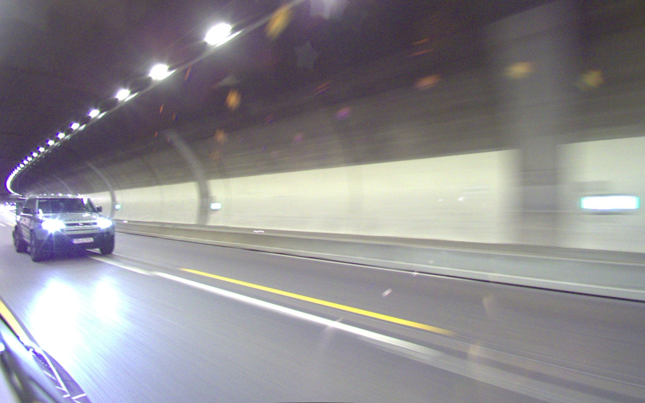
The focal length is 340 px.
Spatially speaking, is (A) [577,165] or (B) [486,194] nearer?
(A) [577,165]

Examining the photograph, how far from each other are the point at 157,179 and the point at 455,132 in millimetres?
24486

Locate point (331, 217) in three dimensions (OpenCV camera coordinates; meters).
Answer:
(0.64, 0.76, 15.59)

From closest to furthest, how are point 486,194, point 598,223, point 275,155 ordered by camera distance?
point 598,223 < point 486,194 < point 275,155

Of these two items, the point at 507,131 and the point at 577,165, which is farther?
the point at 507,131

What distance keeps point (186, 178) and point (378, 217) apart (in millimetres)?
16323

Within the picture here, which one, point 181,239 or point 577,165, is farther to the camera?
point 181,239

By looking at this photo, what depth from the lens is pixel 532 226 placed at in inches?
406

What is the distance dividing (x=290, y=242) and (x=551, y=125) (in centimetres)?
831

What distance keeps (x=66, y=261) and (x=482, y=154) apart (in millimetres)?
12749

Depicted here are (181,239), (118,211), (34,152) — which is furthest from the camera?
(34,152)

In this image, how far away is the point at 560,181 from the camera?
392 inches

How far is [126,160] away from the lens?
29.4 meters

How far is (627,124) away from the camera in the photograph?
8765 mm

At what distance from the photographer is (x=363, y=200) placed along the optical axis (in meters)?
14.5

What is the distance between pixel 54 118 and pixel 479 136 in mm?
29214

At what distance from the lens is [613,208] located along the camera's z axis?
9125 millimetres

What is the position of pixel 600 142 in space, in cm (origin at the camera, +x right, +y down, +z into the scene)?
(777, -153, 920)

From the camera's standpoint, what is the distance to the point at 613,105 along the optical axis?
345 inches

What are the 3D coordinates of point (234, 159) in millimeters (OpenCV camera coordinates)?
(-4925, -2381, 19891)

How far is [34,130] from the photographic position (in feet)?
97.6

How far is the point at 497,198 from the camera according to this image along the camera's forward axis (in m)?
11.1

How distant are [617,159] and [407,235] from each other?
6322mm
